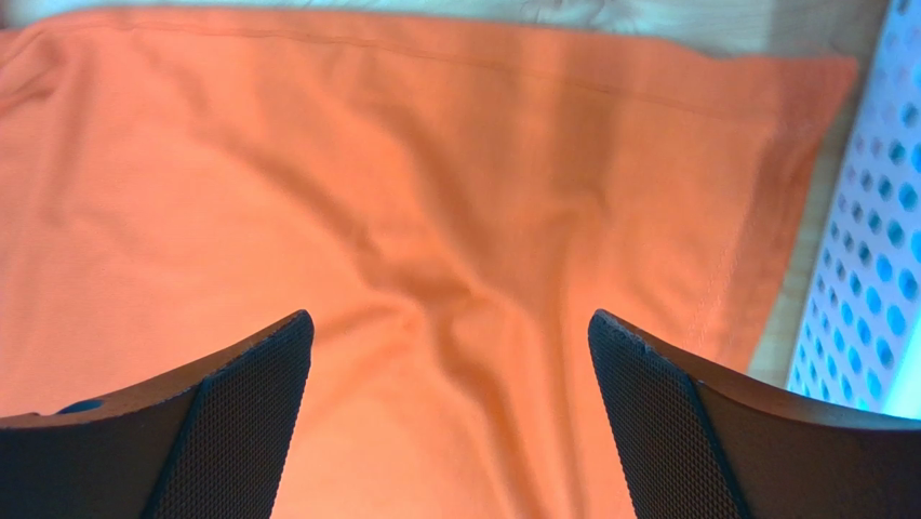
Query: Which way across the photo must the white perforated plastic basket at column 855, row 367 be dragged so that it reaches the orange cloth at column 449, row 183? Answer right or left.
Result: Left.
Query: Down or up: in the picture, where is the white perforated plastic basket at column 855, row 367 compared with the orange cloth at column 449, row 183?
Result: Down.
